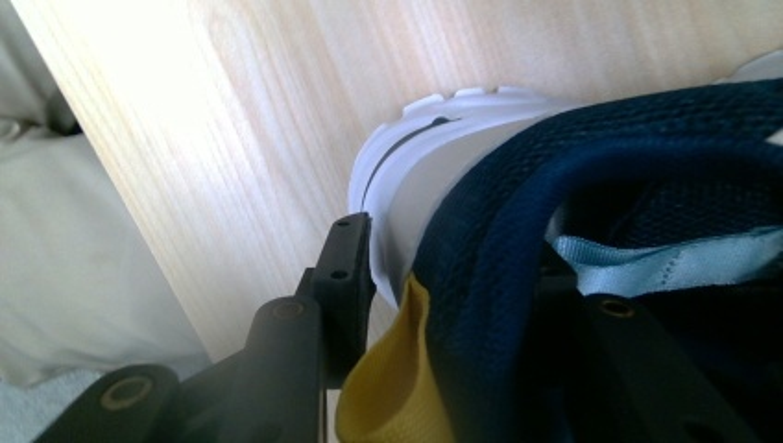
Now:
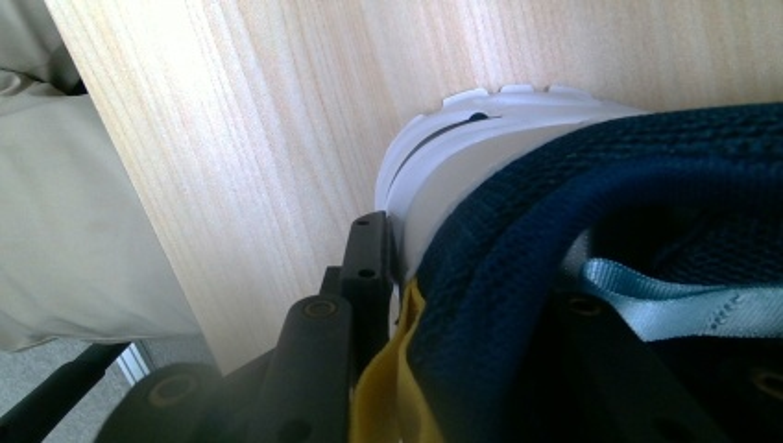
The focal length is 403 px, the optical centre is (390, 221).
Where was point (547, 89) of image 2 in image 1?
[496, 91]
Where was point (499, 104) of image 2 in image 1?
[456, 107]
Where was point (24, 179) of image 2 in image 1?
[28, 219]
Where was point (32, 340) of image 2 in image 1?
[43, 374]
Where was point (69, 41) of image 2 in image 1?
[63, 85]
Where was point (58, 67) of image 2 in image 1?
[54, 110]
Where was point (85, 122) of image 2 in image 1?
[84, 161]
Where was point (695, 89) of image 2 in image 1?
[624, 80]
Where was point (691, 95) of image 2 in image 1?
[622, 85]
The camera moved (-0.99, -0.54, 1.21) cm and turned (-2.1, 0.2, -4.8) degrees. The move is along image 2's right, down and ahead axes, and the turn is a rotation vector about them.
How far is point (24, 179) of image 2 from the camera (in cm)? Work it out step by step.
Same point in image 1: (28, 219)
Lens distortion: small
Without the rotation = (28, 219) rotated by (2.1, -0.2, 4.8) degrees = (27, 174)
Disparity in y = 174 - 179 = -5 px, too small to triangulate
Depth ≈ 26.0 cm
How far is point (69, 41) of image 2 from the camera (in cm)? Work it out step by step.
Same point in image 1: (63, 85)
Lens distortion: small
Without the rotation = (63, 85) rotated by (2.1, -0.2, 4.8) degrees = (69, 40)
Disparity in y = 40 - 41 = -1 px, too small to triangulate
Depth ≈ 14.4 cm
